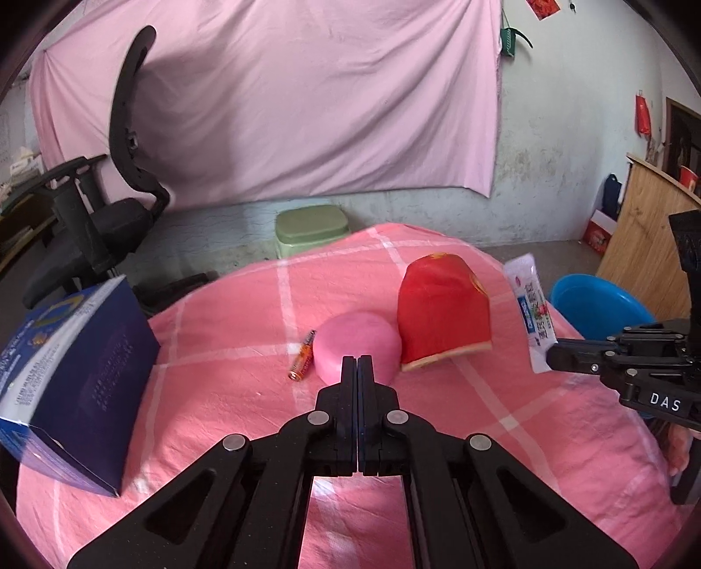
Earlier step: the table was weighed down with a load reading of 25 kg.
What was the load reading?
The load reading was 25 kg.

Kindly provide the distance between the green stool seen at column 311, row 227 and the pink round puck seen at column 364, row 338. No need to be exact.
708 mm

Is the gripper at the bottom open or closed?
The gripper at the bottom looks closed, with its fingertips together.

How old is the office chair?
I can't tell the chair's age from the photo.

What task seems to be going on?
Grippers seem to be handling small items on a cloth-covered surface, with one holding a white packet.

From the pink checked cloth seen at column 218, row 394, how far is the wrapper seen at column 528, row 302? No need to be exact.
210 mm

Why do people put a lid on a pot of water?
A lid traps heat, so the water boils faster.

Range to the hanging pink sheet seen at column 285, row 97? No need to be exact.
677 mm

